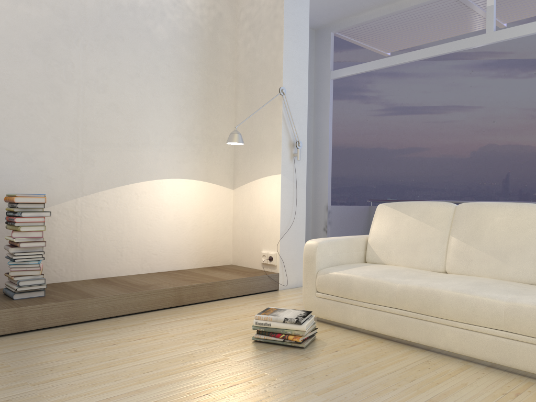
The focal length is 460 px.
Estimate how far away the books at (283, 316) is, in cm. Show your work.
Edge pixels: (257, 313), (307, 318)
Physical span ≈ 30.3 cm
Span in the image = √((307 − 257)² + (318 − 313)²) = 50 px
Depth = focal length × physical span ÷ span in the image = 460 × 30.3 ÷ 50 = 278.8 cm
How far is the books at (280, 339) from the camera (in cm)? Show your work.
Edge pixels: (254, 335), (301, 343)
Physical span ≈ 28.4 cm
Span in the image = √((301 − 254)² + (343 − 335)²) = 48 px
Depth = focal length × physical span ÷ span in the image = 460 × 28.4 ÷ 48 = 272.2 cm
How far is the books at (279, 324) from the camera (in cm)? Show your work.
Edge pixels: (253, 326), (314, 321)
Physical span ≈ 36.9 cm
Span in the image = √((314 − 253)² + (326 − 321)²) = 61 px
Depth = focal length × physical span ÷ span in the image = 460 × 36.9 ÷ 61 = 278.3 cm
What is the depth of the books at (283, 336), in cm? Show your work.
Edge pixels: (256, 334), (317, 332)
Physical span ≈ 36.8 cm
Span in the image = √((317 − 256)² + (334 − 332)²) = 61 px
Depth = focal length × physical span ÷ span in the image = 460 × 36.8 ÷ 61 = 277.5 cm
